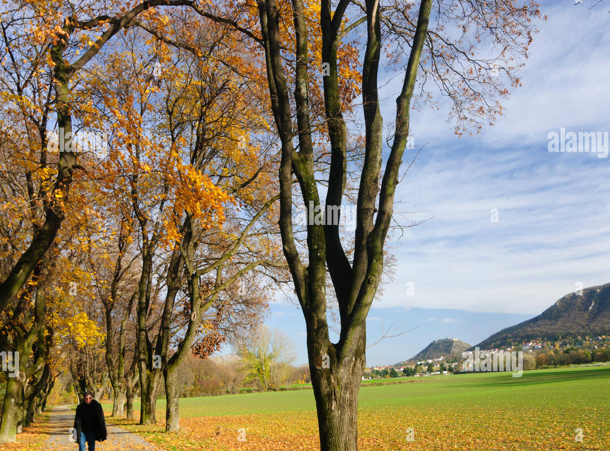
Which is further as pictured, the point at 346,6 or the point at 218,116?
the point at 218,116

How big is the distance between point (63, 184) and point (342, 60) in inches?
231

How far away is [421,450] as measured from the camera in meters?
15.9

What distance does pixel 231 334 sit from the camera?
2184 centimetres

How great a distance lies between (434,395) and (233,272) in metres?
41.8

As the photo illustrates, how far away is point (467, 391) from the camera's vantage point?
56838mm

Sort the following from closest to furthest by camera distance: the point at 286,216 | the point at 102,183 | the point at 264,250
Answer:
the point at 286,216 → the point at 102,183 → the point at 264,250

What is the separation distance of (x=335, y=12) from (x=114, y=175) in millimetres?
6755

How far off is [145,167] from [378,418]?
25.9 metres

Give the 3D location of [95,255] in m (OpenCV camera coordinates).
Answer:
(-9.99, 1.43, 22.23)

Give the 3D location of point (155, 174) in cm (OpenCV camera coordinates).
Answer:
(-428, -145, 1333)

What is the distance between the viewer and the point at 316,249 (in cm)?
560

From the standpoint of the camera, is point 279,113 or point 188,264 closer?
point 279,113

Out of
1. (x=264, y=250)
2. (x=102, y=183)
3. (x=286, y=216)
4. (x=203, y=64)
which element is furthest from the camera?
(x=264, y=250)

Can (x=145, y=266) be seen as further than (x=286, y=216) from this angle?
Yes

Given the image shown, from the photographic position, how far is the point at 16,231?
1432cm

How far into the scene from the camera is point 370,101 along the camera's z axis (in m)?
6.17

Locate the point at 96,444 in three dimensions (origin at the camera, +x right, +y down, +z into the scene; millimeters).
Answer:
(-6610, 6973, 14553)

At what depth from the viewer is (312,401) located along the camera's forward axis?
5318cm

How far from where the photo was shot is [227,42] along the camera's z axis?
41.1 ft

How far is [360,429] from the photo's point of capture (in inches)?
929

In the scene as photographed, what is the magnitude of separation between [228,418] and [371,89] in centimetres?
3236

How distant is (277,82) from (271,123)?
5.29m
